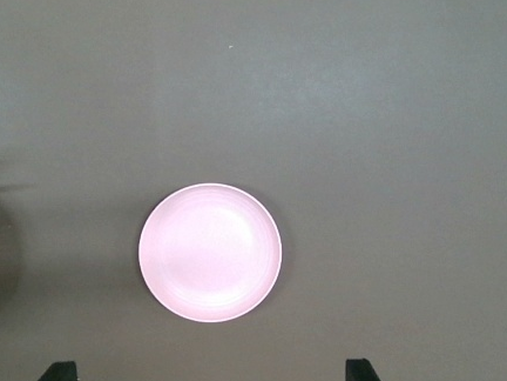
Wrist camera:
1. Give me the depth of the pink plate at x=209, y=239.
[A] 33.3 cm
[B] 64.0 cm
B
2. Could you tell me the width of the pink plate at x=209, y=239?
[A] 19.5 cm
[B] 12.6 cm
A
